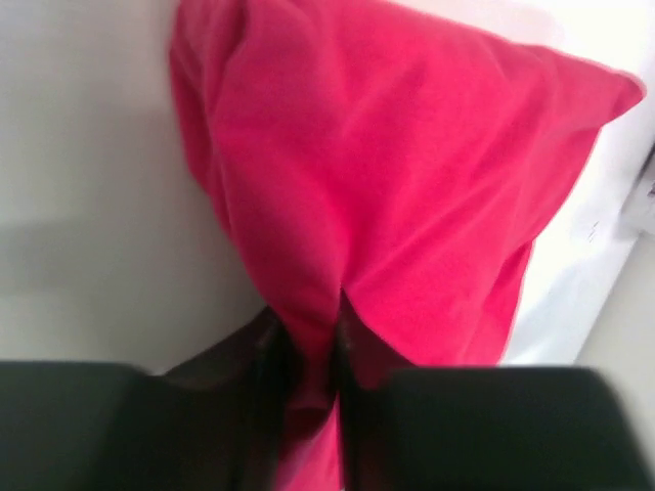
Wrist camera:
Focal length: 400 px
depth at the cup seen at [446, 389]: Can't see any cup.
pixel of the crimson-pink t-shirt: [409, 184]
